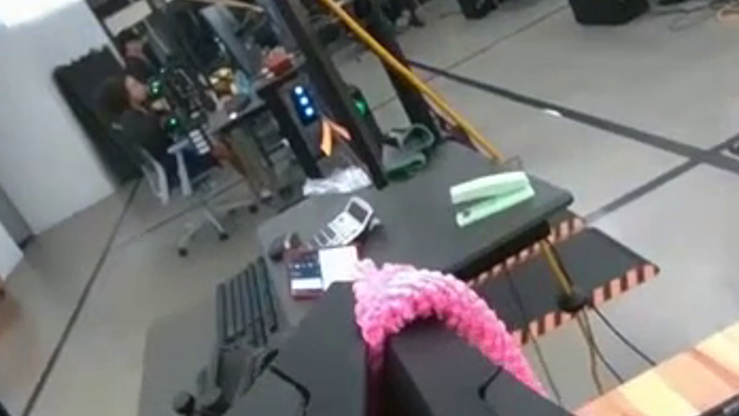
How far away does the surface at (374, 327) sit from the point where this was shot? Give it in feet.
0.3ft.
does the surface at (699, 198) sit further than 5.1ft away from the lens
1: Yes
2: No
1: Yes
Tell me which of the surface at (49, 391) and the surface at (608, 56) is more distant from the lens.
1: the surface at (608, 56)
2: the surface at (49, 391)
1: the surface at (608, 56)
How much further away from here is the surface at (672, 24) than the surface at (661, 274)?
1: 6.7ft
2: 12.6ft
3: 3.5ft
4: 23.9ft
1: 6.7ft
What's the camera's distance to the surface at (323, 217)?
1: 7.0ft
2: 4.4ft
2: 4.4ft
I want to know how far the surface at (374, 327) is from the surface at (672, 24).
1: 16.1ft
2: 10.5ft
1: 16.1ft
